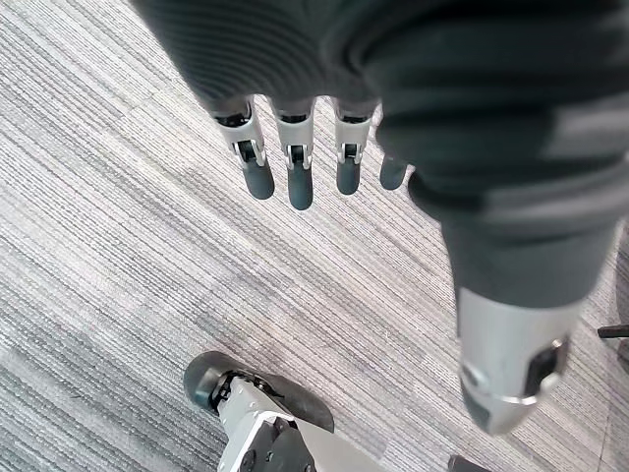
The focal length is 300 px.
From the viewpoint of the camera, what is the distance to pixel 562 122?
38 mm

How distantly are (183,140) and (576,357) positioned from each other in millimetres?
741

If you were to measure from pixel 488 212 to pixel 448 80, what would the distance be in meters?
0.022

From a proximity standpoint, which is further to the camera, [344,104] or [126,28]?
[126,28]

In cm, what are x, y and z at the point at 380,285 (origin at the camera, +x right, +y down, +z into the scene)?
(8.8, 6.3, 44.5)

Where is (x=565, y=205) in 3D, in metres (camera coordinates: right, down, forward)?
(0.035, -0.006, 0.043)

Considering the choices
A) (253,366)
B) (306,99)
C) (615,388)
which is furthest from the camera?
(615,388)

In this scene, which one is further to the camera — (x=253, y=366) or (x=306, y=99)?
(x=253, y=366)

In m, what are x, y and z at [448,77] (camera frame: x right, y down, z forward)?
(0.019, -0.025, 0.045)

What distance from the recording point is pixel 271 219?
16.75 inches

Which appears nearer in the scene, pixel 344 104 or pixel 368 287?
pixel 344 104

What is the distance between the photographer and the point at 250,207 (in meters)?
0.421

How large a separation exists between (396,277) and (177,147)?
1.212 ft

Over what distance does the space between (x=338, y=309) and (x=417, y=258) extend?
15.8 centimetres

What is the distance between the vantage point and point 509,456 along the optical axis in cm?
43.5

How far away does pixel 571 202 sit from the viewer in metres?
0.042

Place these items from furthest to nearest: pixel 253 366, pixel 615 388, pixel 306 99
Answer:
pixel 615 388 → pixel 253 366 → pixel 306 99

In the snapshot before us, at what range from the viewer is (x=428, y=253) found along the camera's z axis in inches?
19.06

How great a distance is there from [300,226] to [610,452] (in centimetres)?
66.2

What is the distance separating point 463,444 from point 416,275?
0.245m

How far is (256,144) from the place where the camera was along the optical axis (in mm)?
133

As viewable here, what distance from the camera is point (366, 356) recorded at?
41.1 centimetres

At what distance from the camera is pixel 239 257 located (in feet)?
1.312
